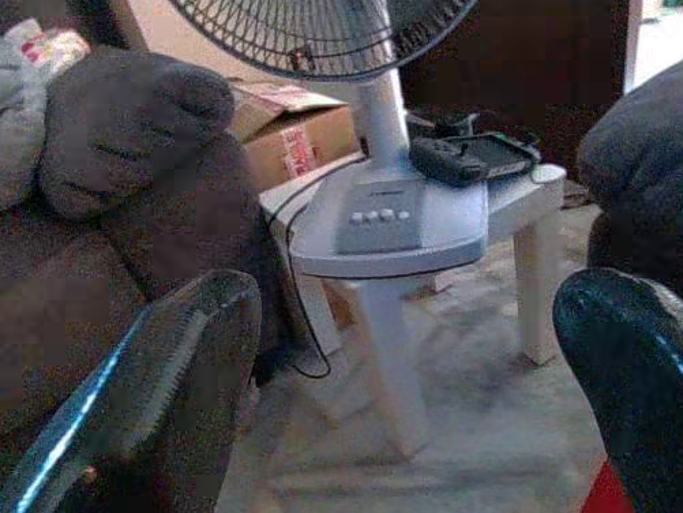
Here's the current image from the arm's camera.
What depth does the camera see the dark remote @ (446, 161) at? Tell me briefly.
Roughly 25.9 in.

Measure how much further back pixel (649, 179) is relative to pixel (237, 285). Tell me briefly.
Estimated 9.3 in.

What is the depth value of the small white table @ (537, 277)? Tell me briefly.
Around 31.5 in.

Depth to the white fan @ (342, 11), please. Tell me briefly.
19.9 in from the camera.

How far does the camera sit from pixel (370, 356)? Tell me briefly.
About 29.0 in.

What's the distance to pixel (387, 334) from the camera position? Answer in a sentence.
I'd say 27.7 in.

